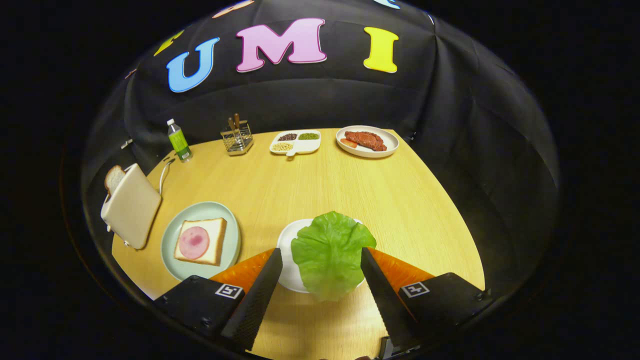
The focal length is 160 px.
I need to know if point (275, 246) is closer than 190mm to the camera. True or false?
False.

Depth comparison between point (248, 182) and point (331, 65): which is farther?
Point (331, 65).

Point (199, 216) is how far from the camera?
276mm.

